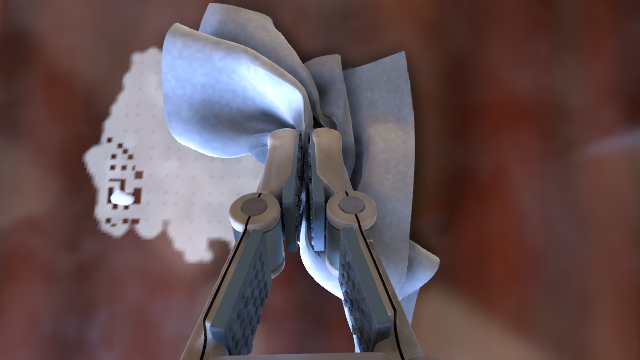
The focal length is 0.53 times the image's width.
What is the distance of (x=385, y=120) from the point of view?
15.2 centimetres

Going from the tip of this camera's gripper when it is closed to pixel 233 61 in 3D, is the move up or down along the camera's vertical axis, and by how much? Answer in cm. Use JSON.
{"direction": "up", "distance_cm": 4.3}

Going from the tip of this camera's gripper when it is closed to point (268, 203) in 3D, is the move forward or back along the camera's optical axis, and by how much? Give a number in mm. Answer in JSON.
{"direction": "back", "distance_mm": 33}

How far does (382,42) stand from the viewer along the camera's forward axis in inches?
6.45

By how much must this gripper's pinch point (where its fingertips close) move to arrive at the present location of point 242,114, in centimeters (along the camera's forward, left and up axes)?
(1.2, 2.7, 2.5)

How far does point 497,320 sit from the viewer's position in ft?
0.50

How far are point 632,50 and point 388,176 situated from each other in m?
0.14

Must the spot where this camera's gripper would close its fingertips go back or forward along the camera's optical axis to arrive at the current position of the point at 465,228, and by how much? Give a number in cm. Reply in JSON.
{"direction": "forward", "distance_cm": 1.9}

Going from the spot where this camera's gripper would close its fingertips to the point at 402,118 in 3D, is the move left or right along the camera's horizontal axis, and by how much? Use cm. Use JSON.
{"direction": "right", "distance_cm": 4.1}

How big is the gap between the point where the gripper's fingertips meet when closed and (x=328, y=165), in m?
0.02

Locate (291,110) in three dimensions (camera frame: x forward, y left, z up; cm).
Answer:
(14.4, 1.2, 2.9)

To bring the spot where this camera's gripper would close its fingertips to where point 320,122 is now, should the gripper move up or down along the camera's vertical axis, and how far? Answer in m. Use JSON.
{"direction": "up", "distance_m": 0.022}

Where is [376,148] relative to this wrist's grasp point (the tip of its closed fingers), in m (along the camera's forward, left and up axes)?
(0.007, -0.029, 0.010)

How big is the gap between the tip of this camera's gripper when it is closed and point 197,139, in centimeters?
4.7

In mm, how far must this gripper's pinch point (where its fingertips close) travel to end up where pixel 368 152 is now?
29

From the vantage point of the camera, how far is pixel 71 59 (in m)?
0.16

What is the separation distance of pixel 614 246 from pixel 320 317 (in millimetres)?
135

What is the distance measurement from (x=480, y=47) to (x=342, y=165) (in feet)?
0.32

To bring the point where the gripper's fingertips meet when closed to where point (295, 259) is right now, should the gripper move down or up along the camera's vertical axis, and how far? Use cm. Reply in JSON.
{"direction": "down", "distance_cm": 3.8}

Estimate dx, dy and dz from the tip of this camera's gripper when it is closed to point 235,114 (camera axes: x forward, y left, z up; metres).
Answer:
(0.010, 0.030, 0.025)
